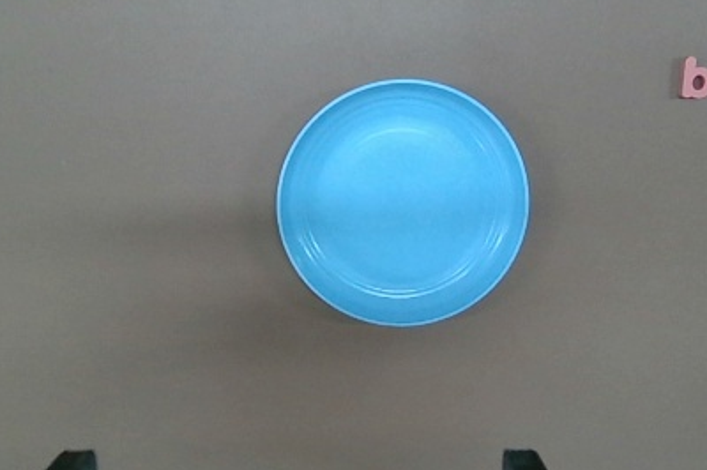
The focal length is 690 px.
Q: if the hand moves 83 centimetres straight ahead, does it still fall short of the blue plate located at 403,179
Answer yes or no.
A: no
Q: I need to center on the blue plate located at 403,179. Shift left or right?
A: right
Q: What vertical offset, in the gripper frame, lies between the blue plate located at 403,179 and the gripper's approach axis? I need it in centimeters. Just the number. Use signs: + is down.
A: -4.9
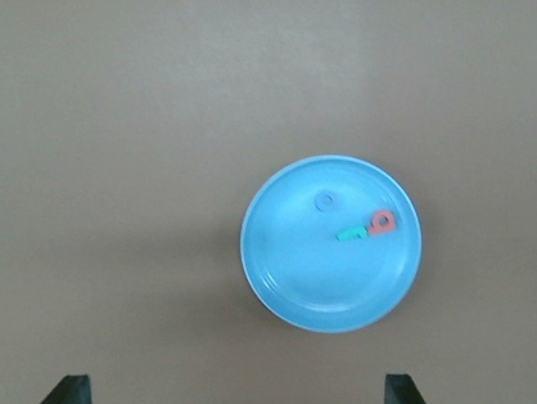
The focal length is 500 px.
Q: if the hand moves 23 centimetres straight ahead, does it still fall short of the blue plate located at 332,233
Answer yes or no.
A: yes
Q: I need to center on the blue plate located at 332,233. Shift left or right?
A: right
